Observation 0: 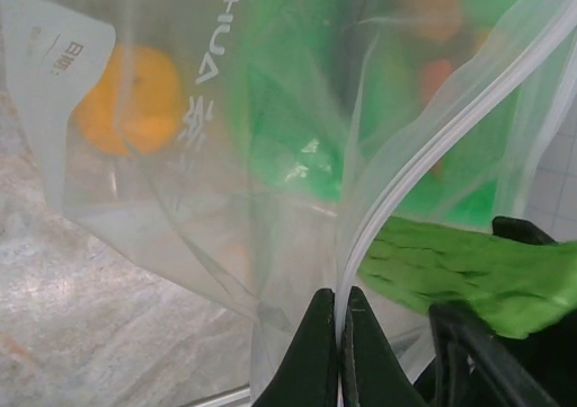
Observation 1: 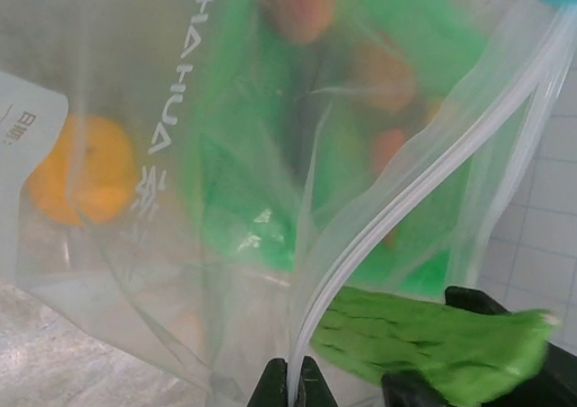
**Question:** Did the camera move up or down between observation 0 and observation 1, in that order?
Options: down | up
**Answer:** up

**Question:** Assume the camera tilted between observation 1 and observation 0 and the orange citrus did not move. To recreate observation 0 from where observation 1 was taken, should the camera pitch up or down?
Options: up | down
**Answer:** down

